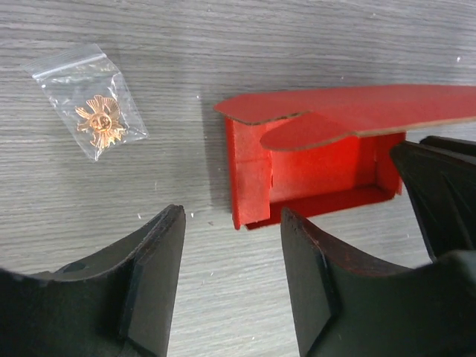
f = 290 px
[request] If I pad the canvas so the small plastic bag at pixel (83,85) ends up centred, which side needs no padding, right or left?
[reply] Right
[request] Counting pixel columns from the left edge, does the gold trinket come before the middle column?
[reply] Yes
